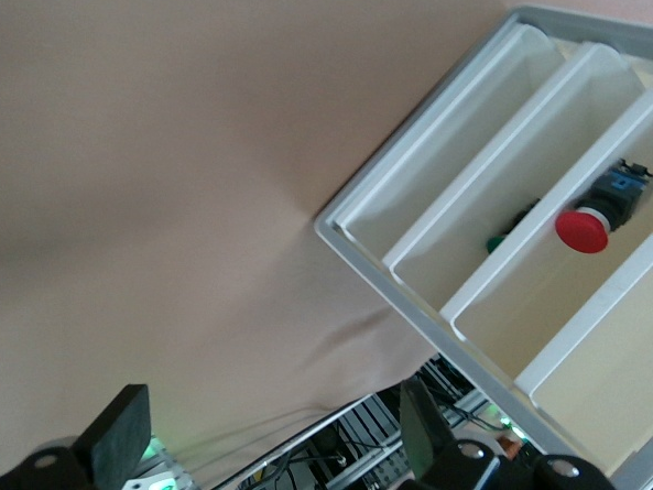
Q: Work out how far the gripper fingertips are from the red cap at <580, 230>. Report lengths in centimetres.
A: Measured from the fingertips, the red cap at <580, 230> is 27.4cm away.
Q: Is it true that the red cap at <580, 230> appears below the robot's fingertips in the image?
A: No.
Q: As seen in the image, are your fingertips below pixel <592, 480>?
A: No.
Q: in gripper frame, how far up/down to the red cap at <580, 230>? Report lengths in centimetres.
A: The TCP, moving up or down in the gripper's frame to center on the red cap at <580, 230>, needs to go 4.8cm up.
